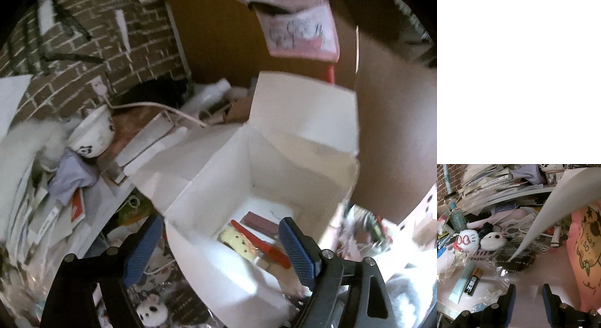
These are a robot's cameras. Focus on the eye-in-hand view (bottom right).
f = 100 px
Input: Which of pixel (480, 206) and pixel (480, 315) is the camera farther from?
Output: That's pixel (480, 206).
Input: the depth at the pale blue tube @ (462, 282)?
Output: I'd say 14.1 centimeters.
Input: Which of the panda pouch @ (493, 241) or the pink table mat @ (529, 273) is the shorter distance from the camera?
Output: It's the pink table mat.
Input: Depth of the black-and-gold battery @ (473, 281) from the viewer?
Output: 13.7 centimeters, roughly.
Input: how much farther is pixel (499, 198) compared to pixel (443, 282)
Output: Looks like 13.5 centimeters.
